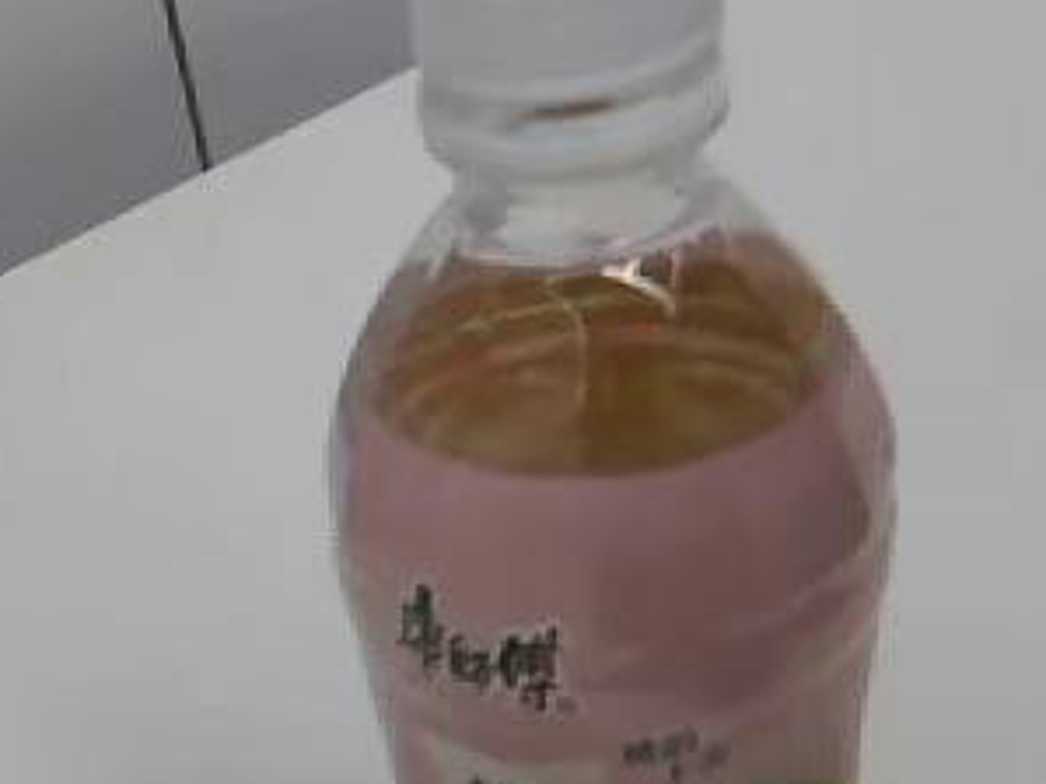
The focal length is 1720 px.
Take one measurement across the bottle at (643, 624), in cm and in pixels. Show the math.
Physical size ~ 5.6 cm
Edges: (358, 624), (872, 624)
Size in pixels = 872 - 358 = 514 px
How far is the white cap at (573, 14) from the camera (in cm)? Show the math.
Physical size ~ 2.8 cm
Edges: (415, 24), (723, 5)
Size in pixels = sqrt((723 - 415)**2 + (24 - 5)**2) = 309 px
Depth = focal length * physical size / size in pixels = 1720 * 2.8 / 309 = 15.6 cm
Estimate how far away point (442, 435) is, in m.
0.176
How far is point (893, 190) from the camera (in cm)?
53.7
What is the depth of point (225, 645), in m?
0.417
